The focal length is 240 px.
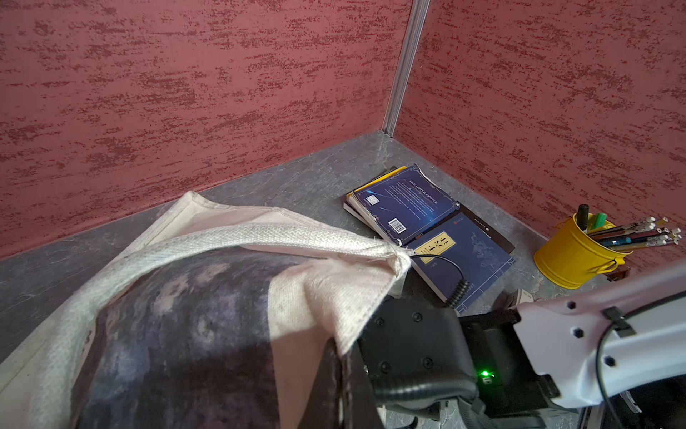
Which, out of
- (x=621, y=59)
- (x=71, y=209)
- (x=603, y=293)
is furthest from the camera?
(x=621, y=59)

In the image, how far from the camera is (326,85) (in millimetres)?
623

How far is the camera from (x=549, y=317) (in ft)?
0.589

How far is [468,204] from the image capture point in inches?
25.25

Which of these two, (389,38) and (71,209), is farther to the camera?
(389,38)

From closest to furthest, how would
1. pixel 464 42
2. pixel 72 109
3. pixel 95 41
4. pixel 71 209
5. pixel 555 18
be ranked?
pixel 95 41, pixel 72 109, pixel 71 209, pixel 555 18, pixel 464 42

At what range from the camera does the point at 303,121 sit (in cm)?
64.5

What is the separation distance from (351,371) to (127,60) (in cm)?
50.6

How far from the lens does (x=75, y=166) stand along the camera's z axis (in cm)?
39.5

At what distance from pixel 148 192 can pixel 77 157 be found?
0.386 ft

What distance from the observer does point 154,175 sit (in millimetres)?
481

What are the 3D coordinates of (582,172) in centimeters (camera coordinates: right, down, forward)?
(55.8, -8.6, 55.3)

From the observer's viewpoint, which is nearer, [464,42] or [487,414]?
[487,414]

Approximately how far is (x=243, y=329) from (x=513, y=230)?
2.235 feet

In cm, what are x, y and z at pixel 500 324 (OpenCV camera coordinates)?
(13.4, 8.7, 20.2)

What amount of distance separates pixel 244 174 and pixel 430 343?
578 millimetres

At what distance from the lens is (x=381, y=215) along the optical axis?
486 millimetres

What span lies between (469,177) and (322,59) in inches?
21.37

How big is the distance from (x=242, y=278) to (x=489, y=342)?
20.4cm

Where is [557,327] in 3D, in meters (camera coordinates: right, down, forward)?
(0.157, 0.078, 0.174)

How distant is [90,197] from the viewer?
0.433m

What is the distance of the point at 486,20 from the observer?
588 millimetres

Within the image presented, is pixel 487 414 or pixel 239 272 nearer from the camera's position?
pixel 239 272
